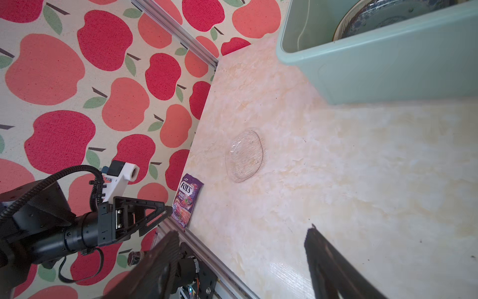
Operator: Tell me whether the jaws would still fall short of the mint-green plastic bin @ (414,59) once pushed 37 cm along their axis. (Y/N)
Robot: N
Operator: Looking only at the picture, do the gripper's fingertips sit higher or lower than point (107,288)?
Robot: The gripper's fingertips are higher in the picture.
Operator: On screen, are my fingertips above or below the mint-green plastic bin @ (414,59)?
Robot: In the photo, the fingertips are below the mint-green plastic bin @ (414,59).
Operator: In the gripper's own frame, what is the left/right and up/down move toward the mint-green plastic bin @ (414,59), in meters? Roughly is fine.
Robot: To line the gripper up with the mint-green plastic bin @ (414,59) in its own frame, it should move 0.22 m to the right and 0.08 m up.
